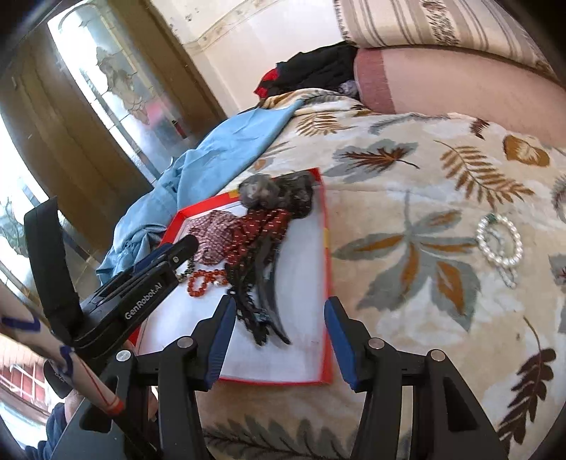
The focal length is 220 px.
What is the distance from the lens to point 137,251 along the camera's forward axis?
35.9cm

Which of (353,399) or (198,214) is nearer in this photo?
(353,399)

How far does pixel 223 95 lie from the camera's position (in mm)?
1037

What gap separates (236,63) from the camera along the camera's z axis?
2.736 ft

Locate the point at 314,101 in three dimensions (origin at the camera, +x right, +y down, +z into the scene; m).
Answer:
(0.102, -0.418, 0.531)

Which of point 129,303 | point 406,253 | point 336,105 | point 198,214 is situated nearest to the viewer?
point 129,303

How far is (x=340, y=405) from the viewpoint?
124 millimetres

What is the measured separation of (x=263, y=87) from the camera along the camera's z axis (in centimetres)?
77.1

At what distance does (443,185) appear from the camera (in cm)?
21.4

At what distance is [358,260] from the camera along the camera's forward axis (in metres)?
0.21

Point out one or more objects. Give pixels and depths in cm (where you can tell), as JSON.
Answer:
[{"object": "pearl clip", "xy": [500, 241]}, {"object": "dark red dotted scrunchie", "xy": [258, 226], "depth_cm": 22.3}, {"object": "red bead bracelet", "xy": [203, 279]}, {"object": "grey scrunchie", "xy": [260, 193], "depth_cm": 22.8}, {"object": "red-rimmed white tray", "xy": [324, 226]}, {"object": "blue cloth", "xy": [212, 159], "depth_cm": 53.6}]

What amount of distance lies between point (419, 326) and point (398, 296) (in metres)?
0.03

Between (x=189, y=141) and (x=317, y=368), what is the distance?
120.6 centimetres

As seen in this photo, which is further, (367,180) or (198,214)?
(198,214)

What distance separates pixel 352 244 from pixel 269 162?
0.892 feet

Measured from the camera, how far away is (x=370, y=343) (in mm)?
73

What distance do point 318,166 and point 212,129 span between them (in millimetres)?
1019

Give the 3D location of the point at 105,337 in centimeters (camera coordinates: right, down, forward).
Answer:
(-9.4, 5.1, 8.2)
